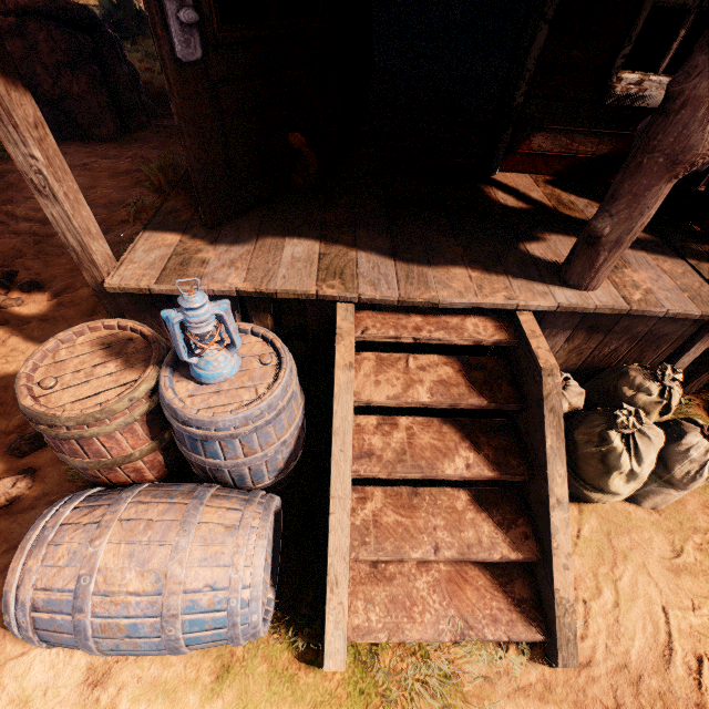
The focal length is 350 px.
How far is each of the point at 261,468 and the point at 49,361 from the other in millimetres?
1137

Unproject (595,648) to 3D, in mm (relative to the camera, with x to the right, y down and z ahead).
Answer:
(1286, 1570, 1893)

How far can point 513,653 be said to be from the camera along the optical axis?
6.01 ft

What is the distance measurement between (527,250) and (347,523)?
223 cm

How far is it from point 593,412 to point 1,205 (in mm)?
6319

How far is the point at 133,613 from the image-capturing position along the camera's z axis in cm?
140

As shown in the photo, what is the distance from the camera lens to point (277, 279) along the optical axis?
219 cm

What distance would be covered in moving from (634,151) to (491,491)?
1.98 metres

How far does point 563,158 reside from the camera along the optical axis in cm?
344

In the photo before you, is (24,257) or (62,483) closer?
(62,483)

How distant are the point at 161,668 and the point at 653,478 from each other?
306 centimetres

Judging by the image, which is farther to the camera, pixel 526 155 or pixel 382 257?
pixel 526 155

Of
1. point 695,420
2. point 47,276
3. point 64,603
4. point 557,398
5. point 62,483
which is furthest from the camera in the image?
point 47,276

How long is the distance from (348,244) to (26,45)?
566 centimetres

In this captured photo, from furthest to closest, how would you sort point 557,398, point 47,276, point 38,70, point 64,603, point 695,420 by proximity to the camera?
point 38,70
point 47,276
point 695,420
point 557,398
point 64,603

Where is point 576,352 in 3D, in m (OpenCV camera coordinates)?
(1.70, -0.01, 2.71)

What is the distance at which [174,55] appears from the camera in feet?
5.97

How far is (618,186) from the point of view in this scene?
1923mm

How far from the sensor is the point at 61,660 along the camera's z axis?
63.9 inches

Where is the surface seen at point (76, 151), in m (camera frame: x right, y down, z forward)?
(-4.03, -2.95, 5.14)

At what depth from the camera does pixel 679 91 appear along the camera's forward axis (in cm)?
156

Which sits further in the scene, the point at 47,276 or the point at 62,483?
the point at 47,276

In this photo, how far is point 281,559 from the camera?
6.72 ft
